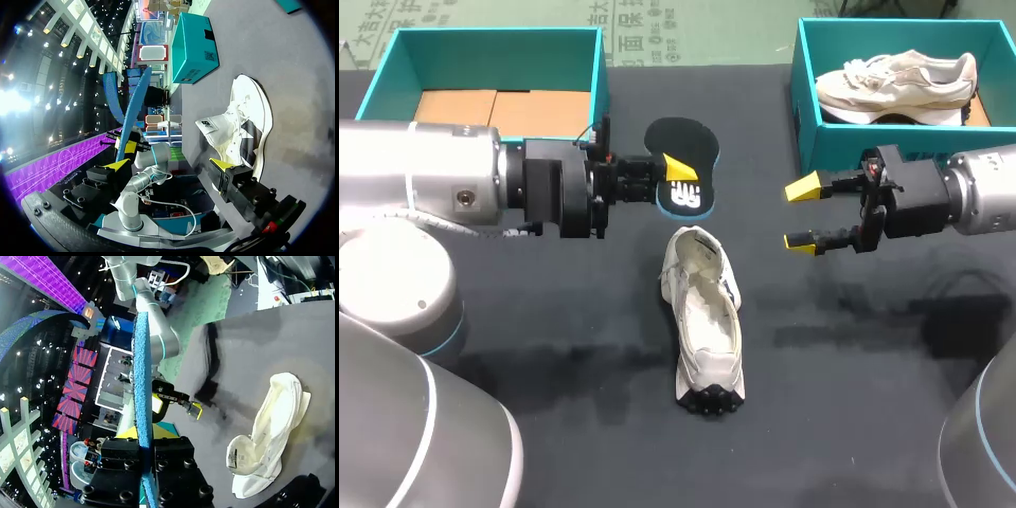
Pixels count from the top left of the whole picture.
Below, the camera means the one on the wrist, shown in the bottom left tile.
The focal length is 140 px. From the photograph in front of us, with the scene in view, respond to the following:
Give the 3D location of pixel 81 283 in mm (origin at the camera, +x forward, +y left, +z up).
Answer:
(4037, 3705, 4349)

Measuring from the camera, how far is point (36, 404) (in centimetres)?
398.1

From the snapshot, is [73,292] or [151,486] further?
[73,292]

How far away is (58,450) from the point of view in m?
5.218

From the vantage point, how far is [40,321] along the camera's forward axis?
273.7cm

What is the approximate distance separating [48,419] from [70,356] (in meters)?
3.604

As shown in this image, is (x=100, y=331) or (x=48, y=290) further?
(x=100, y=331)

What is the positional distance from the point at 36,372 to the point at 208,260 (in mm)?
6559

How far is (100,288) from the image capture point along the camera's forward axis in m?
4.952

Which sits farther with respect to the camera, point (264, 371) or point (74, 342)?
point (74, 342)

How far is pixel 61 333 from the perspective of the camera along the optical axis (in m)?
4.604

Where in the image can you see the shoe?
(270, 434)

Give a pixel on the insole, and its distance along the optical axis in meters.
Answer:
(142, 368), 0.070 meters

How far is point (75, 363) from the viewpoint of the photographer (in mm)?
5808

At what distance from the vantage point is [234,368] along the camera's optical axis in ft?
1.476

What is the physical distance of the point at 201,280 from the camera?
9.119 ft

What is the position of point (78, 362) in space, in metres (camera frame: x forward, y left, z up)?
(5.845, 4.420, 0.940)

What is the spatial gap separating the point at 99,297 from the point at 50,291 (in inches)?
107.00

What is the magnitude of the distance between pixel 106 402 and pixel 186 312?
19.034 feet
